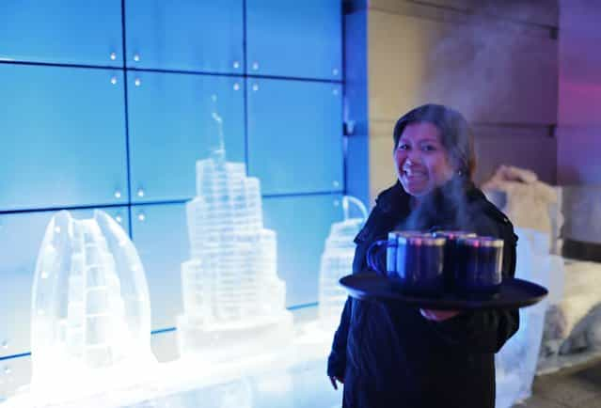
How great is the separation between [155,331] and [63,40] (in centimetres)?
151

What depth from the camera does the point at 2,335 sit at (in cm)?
260

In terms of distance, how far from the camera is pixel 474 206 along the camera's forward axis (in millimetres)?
1480

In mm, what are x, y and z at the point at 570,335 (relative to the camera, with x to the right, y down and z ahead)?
(1799, 874, 3797)

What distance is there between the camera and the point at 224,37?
3.12 meters

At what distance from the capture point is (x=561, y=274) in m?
3.49

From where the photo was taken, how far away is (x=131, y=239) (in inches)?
114

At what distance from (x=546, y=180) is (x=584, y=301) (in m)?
1.14

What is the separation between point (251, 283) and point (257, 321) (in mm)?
198

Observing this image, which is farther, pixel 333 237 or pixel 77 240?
pixel 333 237

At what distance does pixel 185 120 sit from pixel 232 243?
725 mm

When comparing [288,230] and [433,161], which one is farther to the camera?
[288,230]

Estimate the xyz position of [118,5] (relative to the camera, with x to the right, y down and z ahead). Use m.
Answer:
(-0.89, -0.97, 2.79)

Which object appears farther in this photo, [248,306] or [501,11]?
[501,11]

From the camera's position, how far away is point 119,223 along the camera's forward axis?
9.38ft

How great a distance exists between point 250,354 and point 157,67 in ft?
5.06

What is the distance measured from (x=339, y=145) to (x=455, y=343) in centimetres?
238

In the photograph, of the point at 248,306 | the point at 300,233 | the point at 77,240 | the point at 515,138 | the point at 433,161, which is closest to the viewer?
the point at 433,161

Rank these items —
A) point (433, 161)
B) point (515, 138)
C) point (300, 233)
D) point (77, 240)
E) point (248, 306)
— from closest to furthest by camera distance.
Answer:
point (433, 161), point (77, 240), point (248, 306), point (300, 233), point (515, 138)

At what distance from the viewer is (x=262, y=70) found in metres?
3.26

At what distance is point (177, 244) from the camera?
302 centimetres

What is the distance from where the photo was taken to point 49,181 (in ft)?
8.80

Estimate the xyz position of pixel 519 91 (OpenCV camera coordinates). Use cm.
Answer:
(161, -82, 418)
